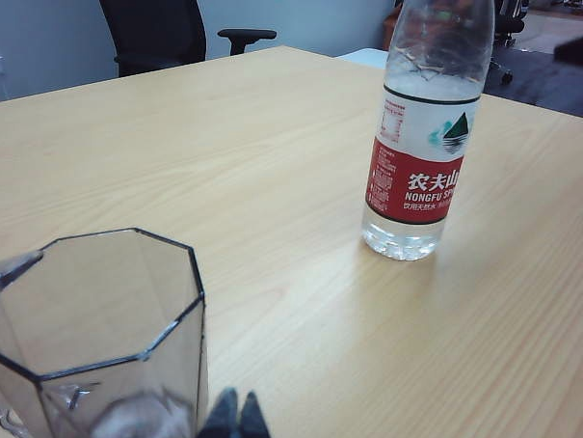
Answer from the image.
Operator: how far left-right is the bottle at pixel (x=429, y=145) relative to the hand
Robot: My estimate is 10.4 centimeters right.
